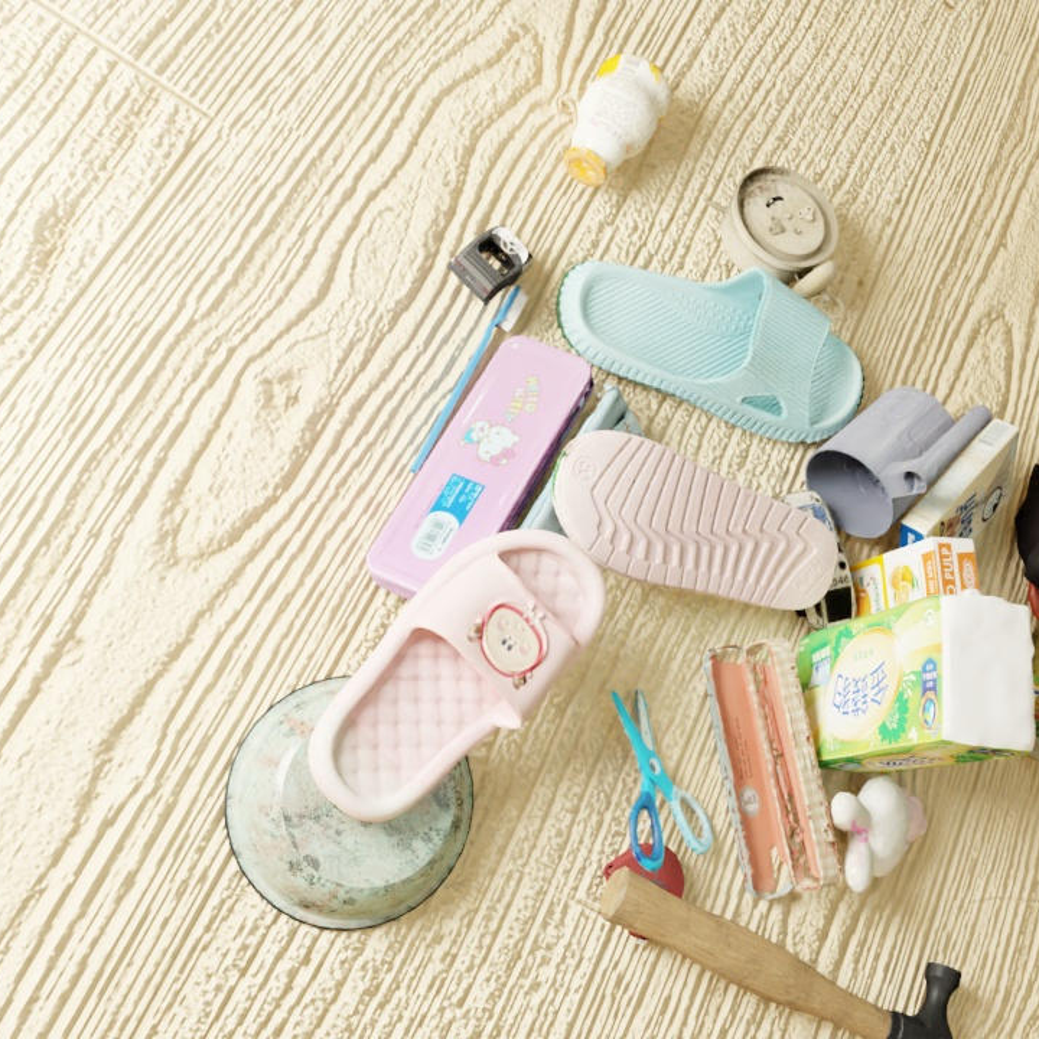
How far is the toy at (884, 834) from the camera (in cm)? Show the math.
Endpoints: (866, 782), (866, 890)
Actual size ≈ 8.2 cm
Apparent size = 890 − 782 = 108 px
Focal length ≈ 1320 px
Depth = focal length × actual size ÷ apparent size = 1320 × 8.2 ÷ 108 = 100.2 cm
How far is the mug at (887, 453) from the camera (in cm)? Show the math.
Endpoints: (980, 406), (855, 537)
Actual size ≈ 14.3 cm
Apparent size = √((980 − 855)² + (537 − 406)²) = 181 px
Depth = focal length × actual size ÷ apparent size = 1320 × 14.3 ÷ 181 = 104.3 cm
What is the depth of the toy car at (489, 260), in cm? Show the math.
Endpoints: (465, 287), (520, 240)
Actual size ≈ 5.1 cm
Apparent size = √((520 − 465)² + (287 − 240)²) = 72 px
Depth = focal length × actual size ÷ apparent size = 1320 × 5.1 ÷ 72 = 93.5 cm
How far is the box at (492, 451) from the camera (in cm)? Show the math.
Endpoints: (559, 348), (405, 597)
Actual size ≈ 20.2 cm
Apparent size = √((559 − 405)² + (597 − 348)²) = 293 px
Depth = focal length × actual size ÷ apparent size = 1320 × 20.2 ÷ 293 = 91.0 cm
